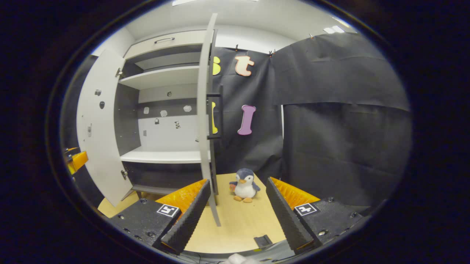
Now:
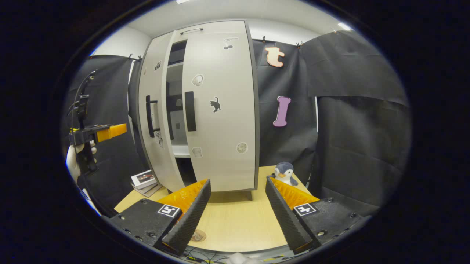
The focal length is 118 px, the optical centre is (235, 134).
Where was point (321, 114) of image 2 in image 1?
[286, 121]
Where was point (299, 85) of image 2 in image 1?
[266, 94]
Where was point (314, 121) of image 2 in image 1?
[280, 128]
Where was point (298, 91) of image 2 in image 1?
[265, 99]
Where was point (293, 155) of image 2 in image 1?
[260, 162]
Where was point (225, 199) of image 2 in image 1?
hidden
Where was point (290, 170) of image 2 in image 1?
[251, 176]
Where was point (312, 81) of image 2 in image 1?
[279, 90]
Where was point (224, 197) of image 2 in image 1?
hidden
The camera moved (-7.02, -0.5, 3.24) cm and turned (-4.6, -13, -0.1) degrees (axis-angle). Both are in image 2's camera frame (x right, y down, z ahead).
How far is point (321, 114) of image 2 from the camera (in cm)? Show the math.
Same point in image 1: (286, 121)
Lens distortion: too large to triangulate
Estimated depth ≈ 77.5 cm
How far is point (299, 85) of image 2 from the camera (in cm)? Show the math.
Same point in image 1: (266, 94)
Lens distortion: too large to triangulate
Estimated depth ≈ 85.1 cm
